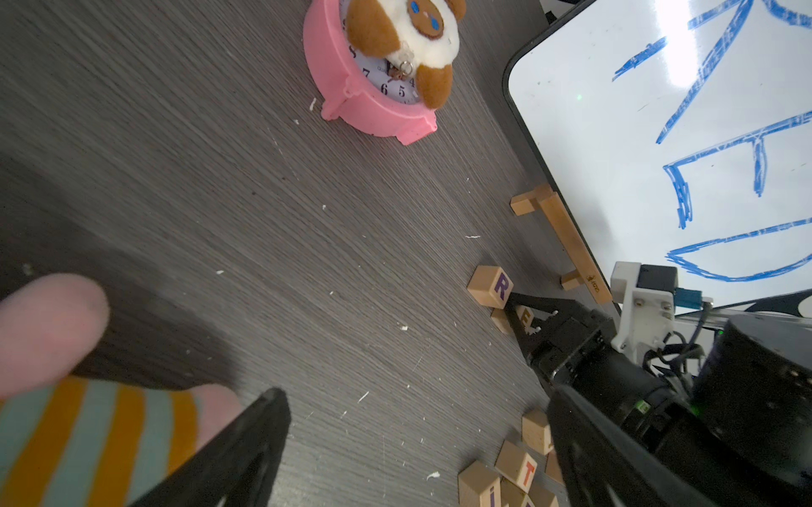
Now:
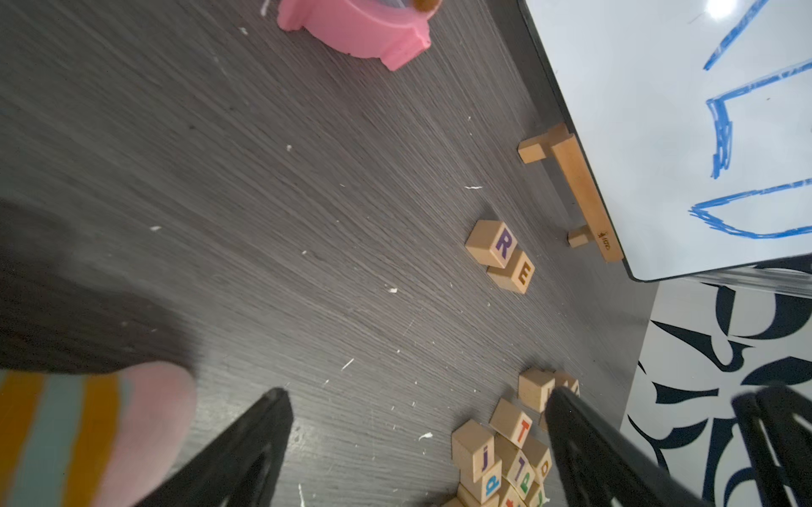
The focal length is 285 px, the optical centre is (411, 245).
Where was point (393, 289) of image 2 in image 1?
[404, 327]
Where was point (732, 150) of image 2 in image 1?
[692, 205]
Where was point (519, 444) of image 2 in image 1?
[525, 488]
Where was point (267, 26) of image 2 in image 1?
[313, 118]
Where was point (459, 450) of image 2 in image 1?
[466, 492]
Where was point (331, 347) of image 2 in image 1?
[350, 379]
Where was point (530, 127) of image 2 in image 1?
[520, 185]
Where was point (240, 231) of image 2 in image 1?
[283, 274]
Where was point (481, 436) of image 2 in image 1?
[488, 477]
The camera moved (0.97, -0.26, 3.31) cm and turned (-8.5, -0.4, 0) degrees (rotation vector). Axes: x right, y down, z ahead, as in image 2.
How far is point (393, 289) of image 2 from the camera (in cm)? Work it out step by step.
Match in image 1: (404, 327)
Lens distortion: small
With the camera's turn undone = (404, 327) rotated by (8.5, 0.4, 0) degrees = (406, 283)
Disparity in x = 406 - 393 = 13 px
Pixels from centre = 406 - 411 = -5 px
Depth = (focal length * move right - pixels from centre * move ahead) / disparity = (285 * 0.97 - (-5) * 3.31) / 13 = (276.45 - (-16.55)) / 13 = 293 / 13 = 22.5 cm
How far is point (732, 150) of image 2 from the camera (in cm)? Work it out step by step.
Match in image 1: (692, 205)
Lens distortion: small
With the camera's turn undone = (692, 205) rotated by (8.5, 0.4, 0) degrees = (705, 160)
Disparity in x = 705 - 732 = -27 px
Pixels from centre = 705 - 411 = 294 px
Depth = (focal length * move right - pixels from centre * move ahead) / disparity = (285 * 0.97 - 294 * 3.31) / (-27) = (276.45 - 973.14) / (-27) = -696.69 / (-27) = 25.8 cm
